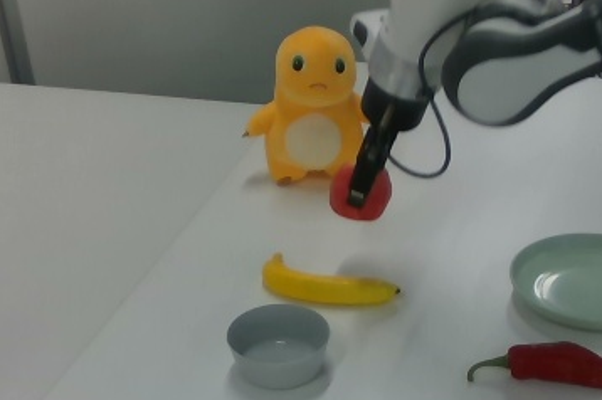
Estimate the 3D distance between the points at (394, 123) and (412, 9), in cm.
14.9
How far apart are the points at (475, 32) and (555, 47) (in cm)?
8.5
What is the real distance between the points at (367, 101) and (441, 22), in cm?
14.6
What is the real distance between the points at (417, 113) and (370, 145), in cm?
6.7
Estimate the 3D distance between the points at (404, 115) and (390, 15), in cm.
11.6
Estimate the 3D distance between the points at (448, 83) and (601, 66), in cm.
14.4
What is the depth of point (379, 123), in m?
1.163
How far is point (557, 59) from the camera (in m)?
0.949
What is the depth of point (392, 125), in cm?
115.9
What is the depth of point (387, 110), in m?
1.146
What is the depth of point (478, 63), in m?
0.970
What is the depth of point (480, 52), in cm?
96.9
